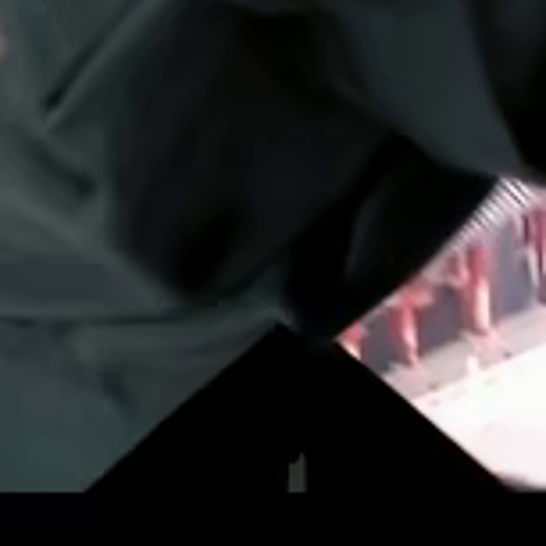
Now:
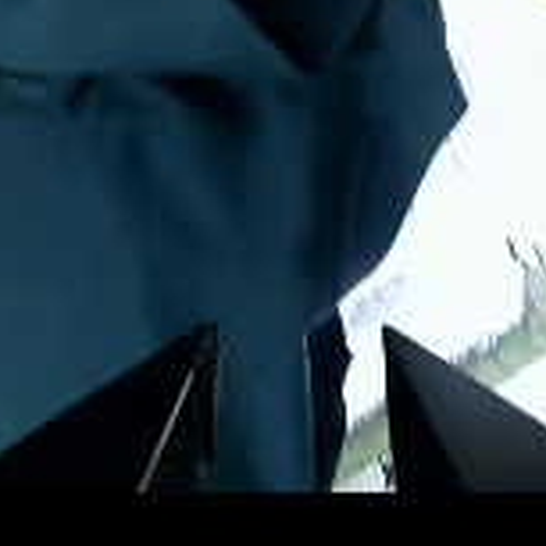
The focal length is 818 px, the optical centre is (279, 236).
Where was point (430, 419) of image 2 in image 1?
on the gripper
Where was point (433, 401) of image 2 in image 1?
on the gripper
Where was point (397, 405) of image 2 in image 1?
on the gripper
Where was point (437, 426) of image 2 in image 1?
on the gripper
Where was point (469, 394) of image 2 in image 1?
on the gripper
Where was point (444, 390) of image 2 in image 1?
on the gripper
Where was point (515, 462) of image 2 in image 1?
on the gripper
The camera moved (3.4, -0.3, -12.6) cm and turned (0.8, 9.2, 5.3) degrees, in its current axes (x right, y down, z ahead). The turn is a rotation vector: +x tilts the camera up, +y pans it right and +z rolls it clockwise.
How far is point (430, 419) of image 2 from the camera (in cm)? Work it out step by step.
Same point in image 1: it moves with the camera, so can't triangulate
Estimated depth ≈ 12.7 cm
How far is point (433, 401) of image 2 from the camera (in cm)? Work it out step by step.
Same point in image 1: it moves with the camera, so can't triangulate
Estimated depth ≈ 12.7 cm
